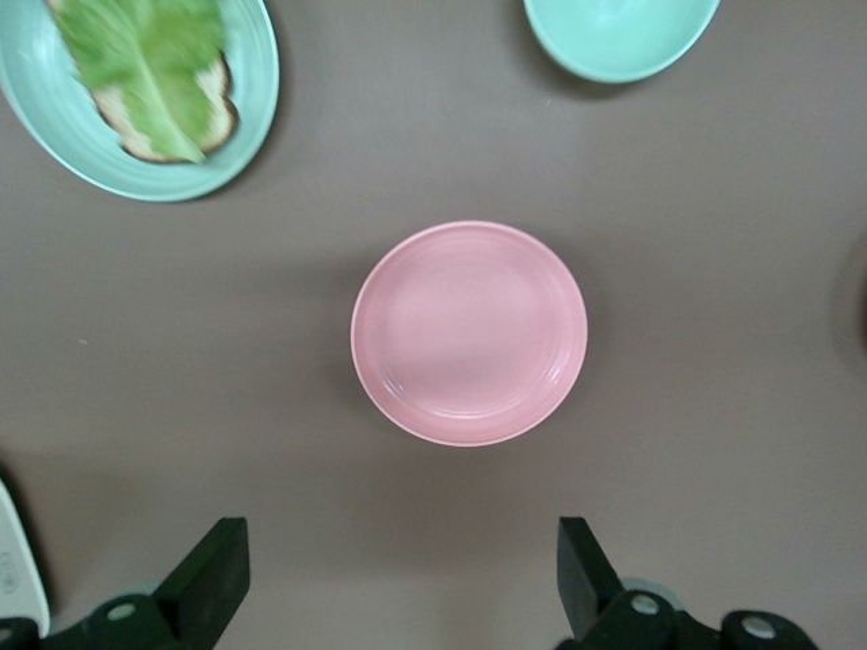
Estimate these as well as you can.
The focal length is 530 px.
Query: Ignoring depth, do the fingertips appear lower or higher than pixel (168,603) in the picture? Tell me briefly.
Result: The fingertips are higher in the picture.
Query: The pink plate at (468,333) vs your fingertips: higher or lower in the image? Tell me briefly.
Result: In the image, the pink plate at (468,333) appears higher than the fingertips.
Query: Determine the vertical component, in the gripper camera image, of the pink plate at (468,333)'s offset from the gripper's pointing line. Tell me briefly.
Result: Jog 3.4 centimeters up.
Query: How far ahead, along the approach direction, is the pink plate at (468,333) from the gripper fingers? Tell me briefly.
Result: 29.8 centimeters in the pointing direction.
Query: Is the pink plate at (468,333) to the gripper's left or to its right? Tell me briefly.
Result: I'm going with right.
